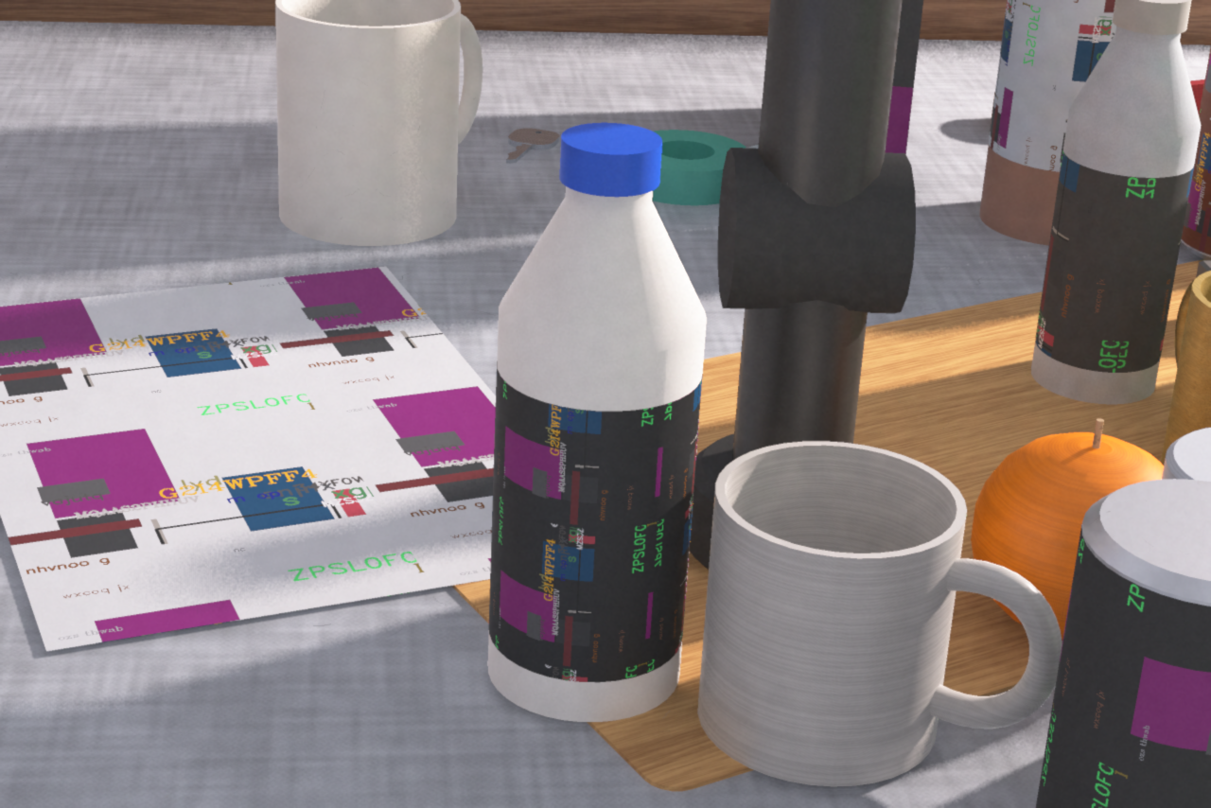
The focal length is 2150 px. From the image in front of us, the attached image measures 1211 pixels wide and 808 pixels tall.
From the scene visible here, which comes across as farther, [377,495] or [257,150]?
[257,150]

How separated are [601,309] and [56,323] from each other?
0.400 meters

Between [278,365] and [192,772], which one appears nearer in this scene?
[192,772]

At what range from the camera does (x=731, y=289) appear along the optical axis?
2.371 ft

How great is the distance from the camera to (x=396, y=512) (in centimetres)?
80.7

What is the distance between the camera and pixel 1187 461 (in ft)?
2.103

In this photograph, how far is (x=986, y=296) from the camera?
1.039 meters

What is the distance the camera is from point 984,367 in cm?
95.8

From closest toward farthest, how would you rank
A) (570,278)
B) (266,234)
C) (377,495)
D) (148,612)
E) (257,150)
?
(570,278)
(148,612)
(377,495)
(266,234)
(257,150)

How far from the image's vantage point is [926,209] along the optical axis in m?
1.148

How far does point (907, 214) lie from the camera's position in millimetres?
716

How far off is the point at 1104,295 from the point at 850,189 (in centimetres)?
23.4

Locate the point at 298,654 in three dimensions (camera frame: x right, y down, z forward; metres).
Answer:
(-0.103, 0.084, 0.718)

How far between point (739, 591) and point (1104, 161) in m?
0.329

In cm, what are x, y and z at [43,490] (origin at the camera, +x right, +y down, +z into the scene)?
(-21.1, 3.3, 80.9)

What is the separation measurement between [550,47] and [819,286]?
70.8cm

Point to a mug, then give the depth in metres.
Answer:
(847,623), 0.637 metres

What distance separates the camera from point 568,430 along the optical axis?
0.644 m
